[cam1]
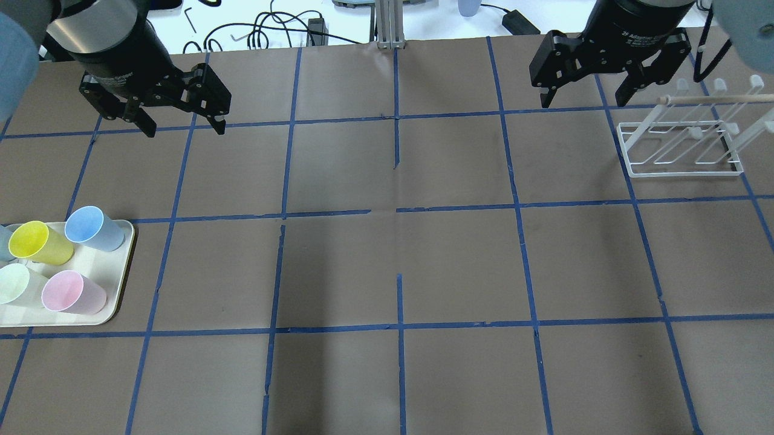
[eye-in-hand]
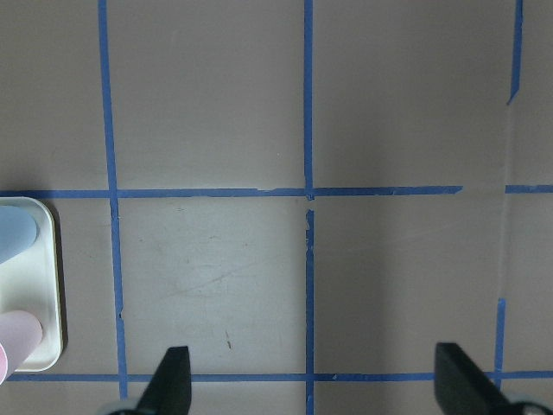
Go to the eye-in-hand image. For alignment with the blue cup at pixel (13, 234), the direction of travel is left.
